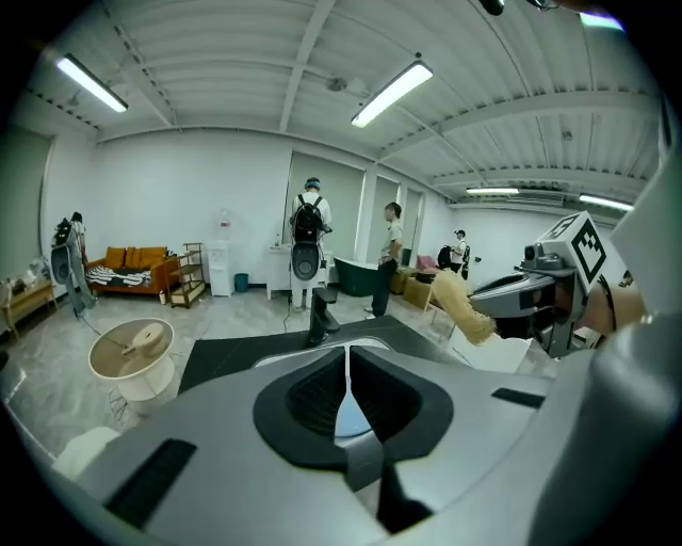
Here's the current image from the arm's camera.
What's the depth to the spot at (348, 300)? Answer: 267 centimetres
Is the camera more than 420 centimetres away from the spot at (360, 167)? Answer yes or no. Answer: No
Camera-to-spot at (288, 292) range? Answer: 261 centimetres
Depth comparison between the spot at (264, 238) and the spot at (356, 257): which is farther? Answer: The spot at (356, 257)
